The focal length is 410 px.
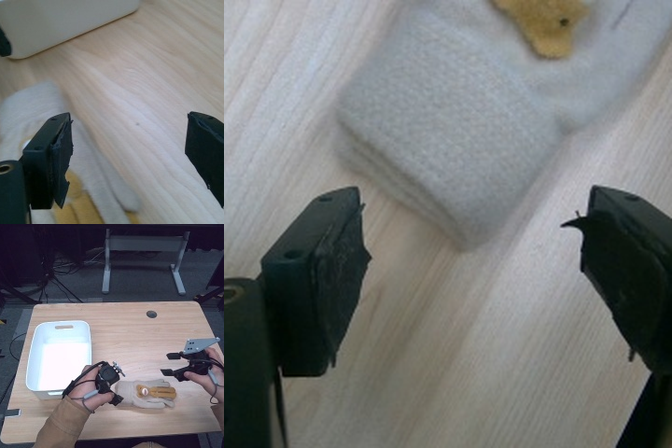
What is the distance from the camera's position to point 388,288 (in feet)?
0.56

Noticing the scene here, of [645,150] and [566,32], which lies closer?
[566,32]

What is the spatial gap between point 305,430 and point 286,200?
0.306ft

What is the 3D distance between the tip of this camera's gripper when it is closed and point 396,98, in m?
0.07

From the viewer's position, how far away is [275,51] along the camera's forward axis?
17.1 centimetres

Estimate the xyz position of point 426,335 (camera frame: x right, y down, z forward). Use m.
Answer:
(-0.009, 0.047, 0.171)

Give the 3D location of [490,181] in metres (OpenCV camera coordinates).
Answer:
(0.017, -0.017, 0.160)

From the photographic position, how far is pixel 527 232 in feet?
0.59

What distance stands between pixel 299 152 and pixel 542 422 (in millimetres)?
155

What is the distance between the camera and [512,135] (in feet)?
0.51

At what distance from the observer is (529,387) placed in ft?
0.57

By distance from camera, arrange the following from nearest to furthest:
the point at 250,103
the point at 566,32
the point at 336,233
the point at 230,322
the point at 230,322 < the point at 336,233 < the point at 566,32 < the point at 250,103

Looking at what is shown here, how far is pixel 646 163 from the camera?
18.8cm

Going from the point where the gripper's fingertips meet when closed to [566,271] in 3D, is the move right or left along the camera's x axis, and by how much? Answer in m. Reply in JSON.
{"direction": "right", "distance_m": 0.048}

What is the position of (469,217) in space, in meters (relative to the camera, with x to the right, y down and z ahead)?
(0.009, -0.003, 0.161)

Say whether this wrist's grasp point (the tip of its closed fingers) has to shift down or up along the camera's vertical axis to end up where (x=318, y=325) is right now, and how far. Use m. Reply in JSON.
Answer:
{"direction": "down", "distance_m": 0.024}

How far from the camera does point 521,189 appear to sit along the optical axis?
0.542 ft

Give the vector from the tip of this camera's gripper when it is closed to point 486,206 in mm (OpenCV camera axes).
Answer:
(11, -3, 55)

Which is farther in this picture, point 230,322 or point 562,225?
point 562,225

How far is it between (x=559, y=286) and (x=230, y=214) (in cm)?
14.2

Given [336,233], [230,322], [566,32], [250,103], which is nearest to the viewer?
[230,322]

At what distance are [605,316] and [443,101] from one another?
117 mm

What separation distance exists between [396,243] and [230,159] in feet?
0.25

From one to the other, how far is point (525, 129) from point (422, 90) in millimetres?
42

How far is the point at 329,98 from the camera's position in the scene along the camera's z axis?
17.2 centimetres

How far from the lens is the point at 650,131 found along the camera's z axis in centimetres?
18.9

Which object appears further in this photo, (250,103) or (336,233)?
(250,103)
